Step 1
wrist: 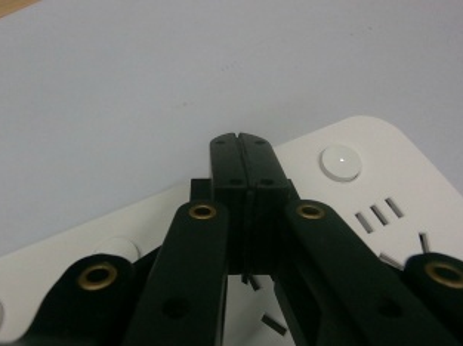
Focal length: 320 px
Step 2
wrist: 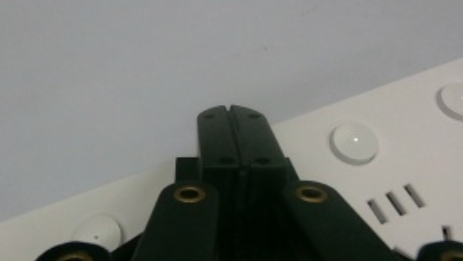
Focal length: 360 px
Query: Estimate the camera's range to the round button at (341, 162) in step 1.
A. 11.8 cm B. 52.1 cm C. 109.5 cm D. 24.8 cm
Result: A.
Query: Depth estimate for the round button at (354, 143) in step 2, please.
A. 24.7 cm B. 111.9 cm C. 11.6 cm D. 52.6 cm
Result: C.
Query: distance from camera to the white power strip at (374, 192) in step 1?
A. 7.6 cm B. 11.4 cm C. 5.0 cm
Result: B.
